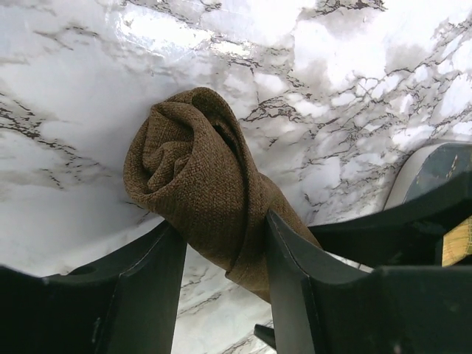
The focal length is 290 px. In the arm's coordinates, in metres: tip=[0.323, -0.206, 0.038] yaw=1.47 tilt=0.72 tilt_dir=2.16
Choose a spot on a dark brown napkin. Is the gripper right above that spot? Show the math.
Dark brown napkin: at (190, 171)
Going straight down, the gripper lands at: (225, 216)
Error right in the picture ≈ -0.023 m
Error up in the picture ≈ 0.036 m
Picture right, in the arm's axes = (cos(yaw), sin(yaw)) = (cos(1.47), sin(1.47)) = (0.101, 0.995)
Picture up, in the arm's axes = (-sin(yaw), cos(yaw)) = (-0.995, 0.101)
Move = error right * picture right + error up * picture up = -0.023 * (0.101, 0.995) + 0.036 * (-0.995, 0.101) = (-0.038, -0.019) m
Goal = tip + move = (0.323, -0.206) + (-0.038, -0.019) = (0.285, -0.225) m
Length of the move = sqrt((-0.038)^2 + (-0.019)^2) = 0.042 m
Lined up (within 0.02 m)? 0.042 >= 0.02, so no
